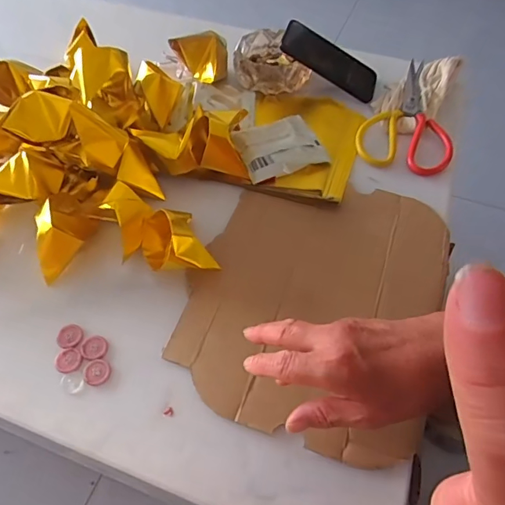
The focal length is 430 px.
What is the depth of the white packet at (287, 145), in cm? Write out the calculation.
Edge pixels: (242, 159), (317, 137)
Actual span ≈ 10.2 cm
Apparent span = sqrt((317 - 242)^2 + (159 - 137)^2) = 78 px
Distance from the camera = focal length * actual span / apparent span = 430 * 10.2 / 78 = 56.2 cm
